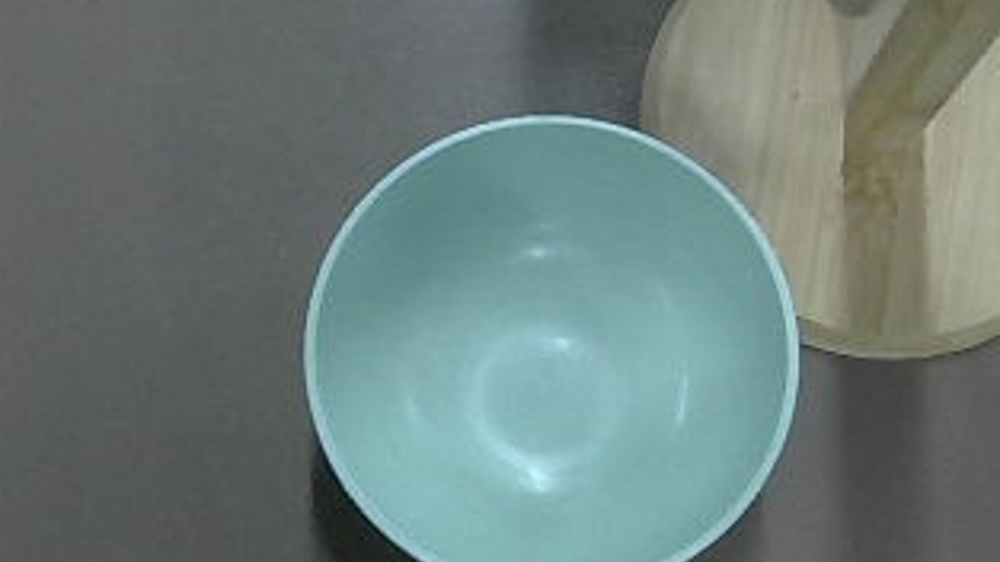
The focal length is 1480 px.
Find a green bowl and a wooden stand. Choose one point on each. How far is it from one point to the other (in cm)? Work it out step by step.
Green bowl: pixel (557, 356), depth ≈ 45.6 cm
Wooden stand: pixel (918, 142), depth ≈ 46.4 cm
Difference in the image plane ≈ 13.2 cm
Depth difference = 46.4 - 45.6 = 0.8 cm
Total distance = √(difference in the image plane² + depth difference²) = √(13.2² + 0.8²) = 13.2 cm
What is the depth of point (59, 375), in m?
0.466
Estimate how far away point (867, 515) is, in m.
0.452
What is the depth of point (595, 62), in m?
0.488
